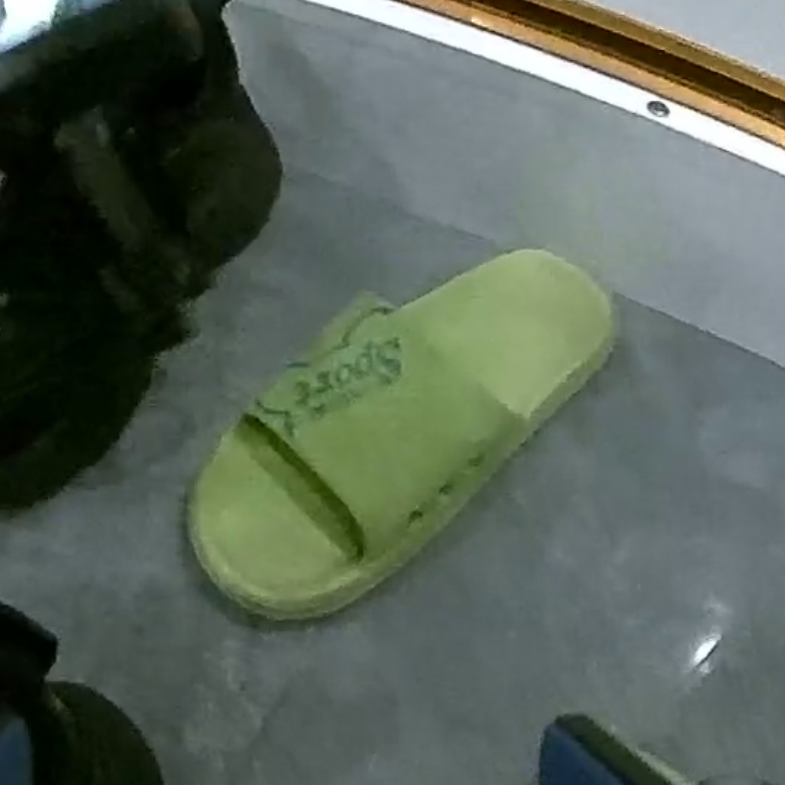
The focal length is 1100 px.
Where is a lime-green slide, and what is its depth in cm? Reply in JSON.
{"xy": [410, 404], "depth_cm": 44.1}
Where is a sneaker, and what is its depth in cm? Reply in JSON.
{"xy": [28, 358], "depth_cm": 42.9}
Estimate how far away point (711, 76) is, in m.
0.427
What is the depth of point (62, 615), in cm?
44.9
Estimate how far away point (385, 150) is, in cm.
52.5
